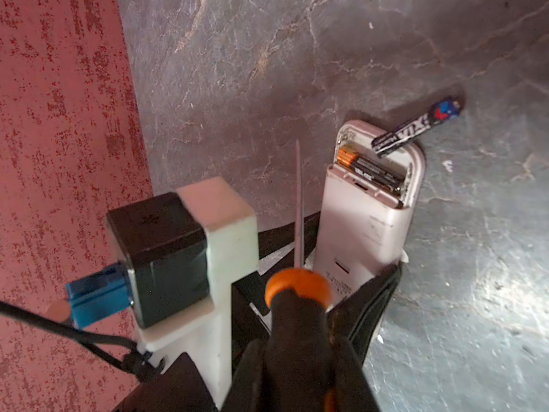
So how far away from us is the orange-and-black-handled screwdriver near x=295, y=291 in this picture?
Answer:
About 9.5 centimeters from the camera.
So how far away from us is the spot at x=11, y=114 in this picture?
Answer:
About 53.5 centimeters from the camera.
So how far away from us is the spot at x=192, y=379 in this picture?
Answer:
About 17.7 centimeters from the camera.
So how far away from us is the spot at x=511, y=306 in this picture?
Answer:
About 15.2 centimeters from the camera.
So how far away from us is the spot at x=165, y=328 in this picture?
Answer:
About 12.3 centimeters from the camera.
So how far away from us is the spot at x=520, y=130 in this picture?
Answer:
About 12.9 centimeters from the camera.
